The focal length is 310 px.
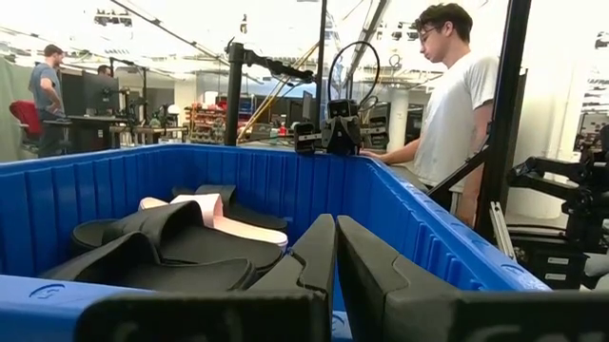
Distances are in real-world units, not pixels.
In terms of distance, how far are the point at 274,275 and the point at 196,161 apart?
26.01 inches

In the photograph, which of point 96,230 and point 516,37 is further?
point 516,37

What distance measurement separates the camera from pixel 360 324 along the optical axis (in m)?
0.076

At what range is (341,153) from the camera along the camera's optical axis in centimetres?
62.4

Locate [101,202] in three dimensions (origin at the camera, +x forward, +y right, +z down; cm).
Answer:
(44.1, -29.8, 4.3)

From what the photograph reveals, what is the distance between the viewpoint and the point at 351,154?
0.628m

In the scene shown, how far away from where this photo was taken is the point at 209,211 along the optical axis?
0.509 m

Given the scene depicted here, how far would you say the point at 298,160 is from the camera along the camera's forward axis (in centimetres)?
63.6

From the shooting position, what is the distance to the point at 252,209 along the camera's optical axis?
67.5cm

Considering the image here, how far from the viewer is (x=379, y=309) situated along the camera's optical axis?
6.2cm

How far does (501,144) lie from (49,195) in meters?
0.973

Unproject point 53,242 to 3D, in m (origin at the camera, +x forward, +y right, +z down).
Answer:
(0.370, -0.308, 0.085)

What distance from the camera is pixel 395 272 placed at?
0.065 m

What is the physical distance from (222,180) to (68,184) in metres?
0.314

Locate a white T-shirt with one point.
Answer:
(457, 104)

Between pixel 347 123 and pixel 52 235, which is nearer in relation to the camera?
pixel 52 235

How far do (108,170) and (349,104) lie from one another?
0.407 meters

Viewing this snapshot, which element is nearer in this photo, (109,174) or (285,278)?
(285,278)
